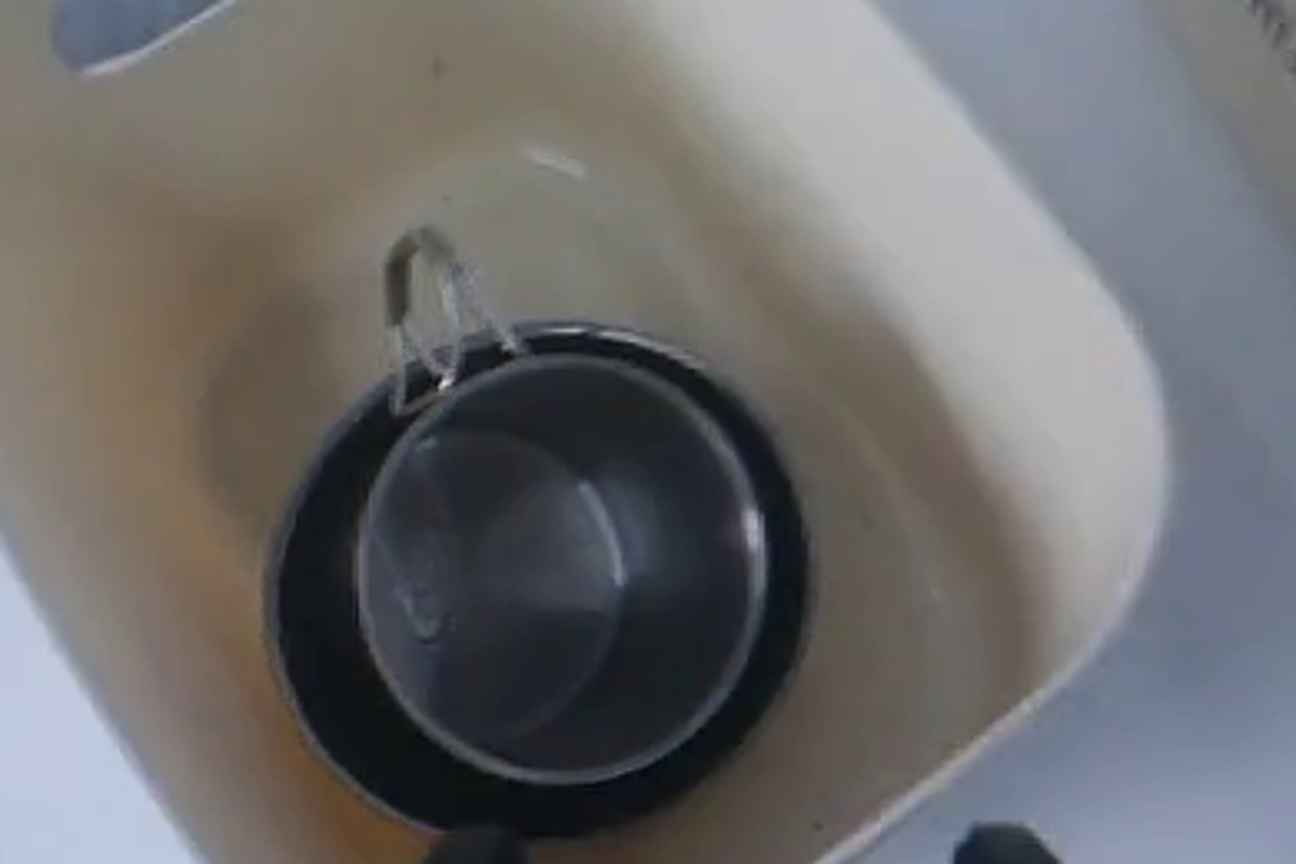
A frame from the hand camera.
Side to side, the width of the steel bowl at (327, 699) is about 12.4 cm.
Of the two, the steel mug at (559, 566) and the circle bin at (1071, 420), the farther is the steel mug.
